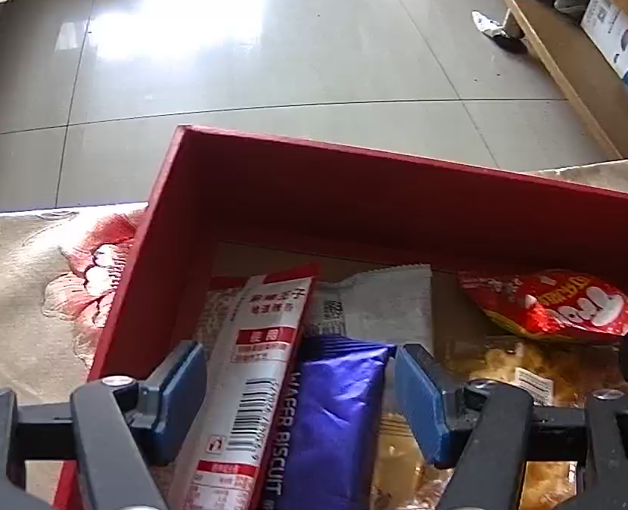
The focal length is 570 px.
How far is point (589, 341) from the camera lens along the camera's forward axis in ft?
0.73

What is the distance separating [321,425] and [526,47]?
0.96 m

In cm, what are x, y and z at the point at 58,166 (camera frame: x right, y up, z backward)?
(-33.2, 11.2, -67.4)

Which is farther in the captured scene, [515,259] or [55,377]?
[515,259]

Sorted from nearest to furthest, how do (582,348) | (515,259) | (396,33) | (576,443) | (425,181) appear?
(576,443)
(582,348)
(425,181)
(515,259)
(396,33)

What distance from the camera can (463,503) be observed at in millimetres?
66

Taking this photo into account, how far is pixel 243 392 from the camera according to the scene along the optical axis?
0.21 m

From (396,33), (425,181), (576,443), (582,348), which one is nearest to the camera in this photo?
(576,443)

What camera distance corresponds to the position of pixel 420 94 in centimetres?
83.1

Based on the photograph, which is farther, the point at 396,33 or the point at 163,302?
the point at 396,33

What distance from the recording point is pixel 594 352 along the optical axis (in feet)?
0.73

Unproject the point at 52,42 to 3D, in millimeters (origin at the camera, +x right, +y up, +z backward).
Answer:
(-441, 354, -828)

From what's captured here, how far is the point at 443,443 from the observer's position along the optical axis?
3.85 inches

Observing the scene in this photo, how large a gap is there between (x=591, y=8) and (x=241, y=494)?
87.3 cm

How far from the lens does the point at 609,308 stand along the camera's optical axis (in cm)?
23.4

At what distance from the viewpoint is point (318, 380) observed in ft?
0.70

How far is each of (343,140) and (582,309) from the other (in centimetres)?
55.2

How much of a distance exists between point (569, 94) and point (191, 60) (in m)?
0.56

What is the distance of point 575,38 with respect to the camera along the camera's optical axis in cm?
76.3

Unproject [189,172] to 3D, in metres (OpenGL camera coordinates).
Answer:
(-0.056, 0.037, -0.247)

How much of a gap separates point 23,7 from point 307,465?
1032 mm

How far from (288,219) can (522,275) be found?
12.0 cm

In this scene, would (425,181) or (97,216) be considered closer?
(425,181)
